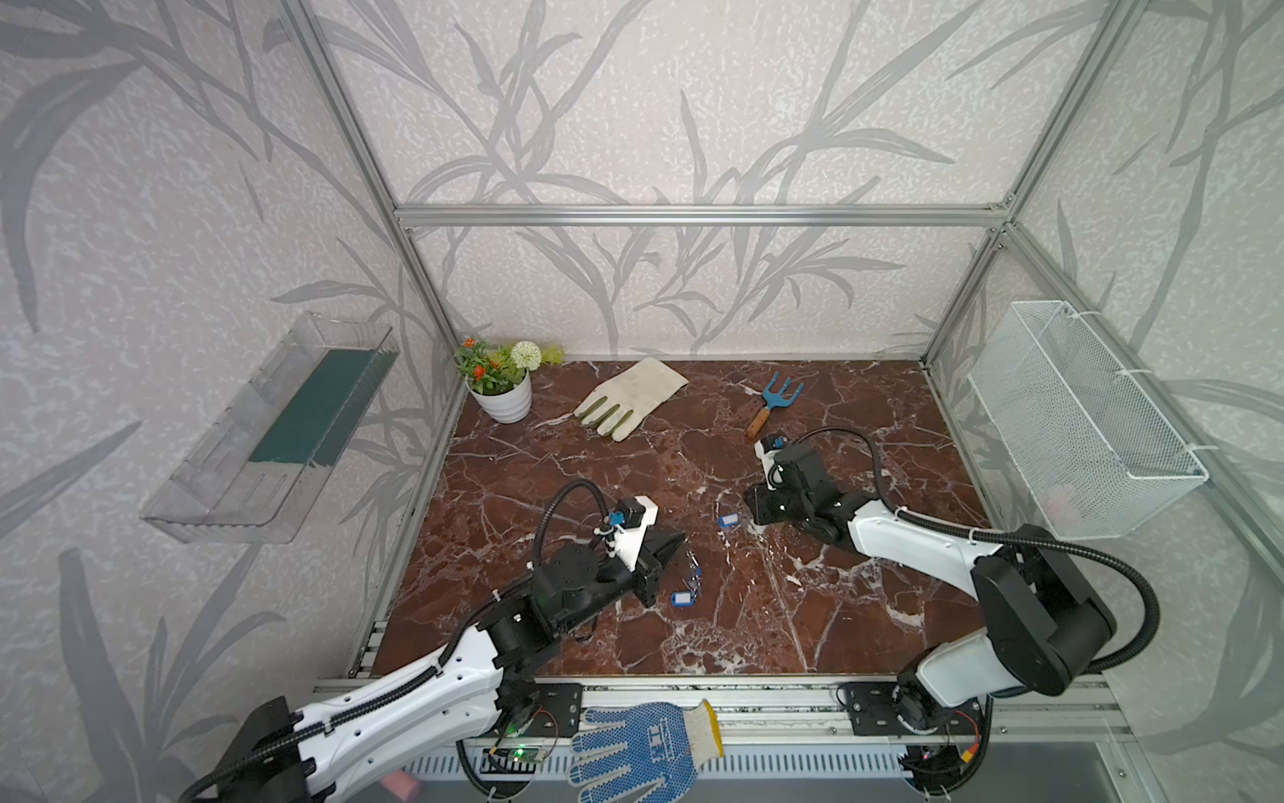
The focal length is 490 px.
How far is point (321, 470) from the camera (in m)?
0.630
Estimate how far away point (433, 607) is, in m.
0.855
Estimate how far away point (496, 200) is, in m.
0.963
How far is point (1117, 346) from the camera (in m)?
0.742
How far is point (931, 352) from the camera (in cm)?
125.1
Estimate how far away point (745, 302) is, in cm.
116.3
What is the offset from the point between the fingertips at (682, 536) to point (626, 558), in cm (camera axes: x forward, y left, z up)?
-7.0, 7.5, -1.0
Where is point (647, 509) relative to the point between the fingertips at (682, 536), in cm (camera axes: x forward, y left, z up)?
-9.6, 4.7, 6.0
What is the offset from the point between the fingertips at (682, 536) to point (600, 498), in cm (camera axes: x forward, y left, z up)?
-11.2, 10.4, 7.8
